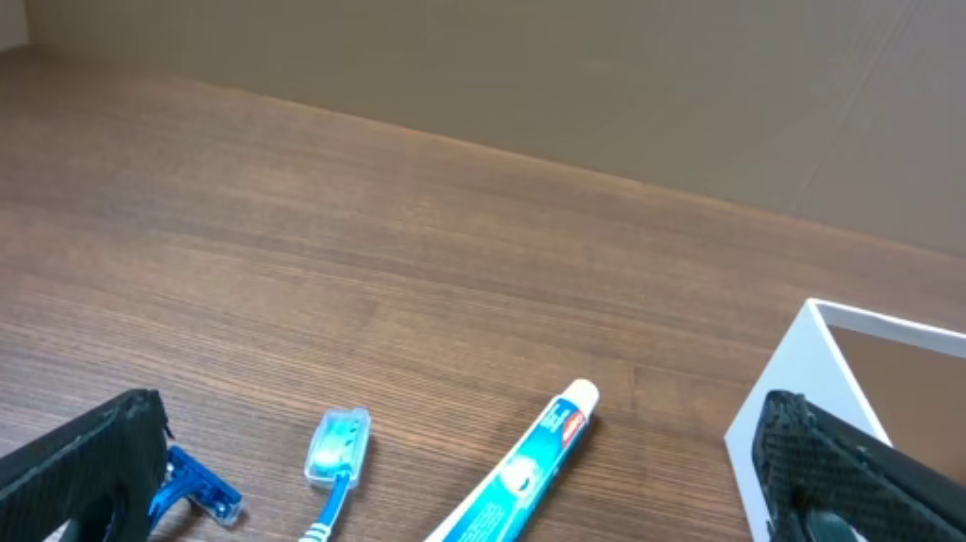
How far is the blue razor at pixel x=191, y=482 beyond where the jaws currently end, along the gripper axis? Round it. Something like 0.10 m.
How far do the fingertips need to slide left or right to match up with the toothbrush at pixel x=343, y=431? Round it. 0.05 m left or so.
From the jaws, how far left or right is the blue razor at pixel x=191, y=482? Round it. Close to 0.11 m left.
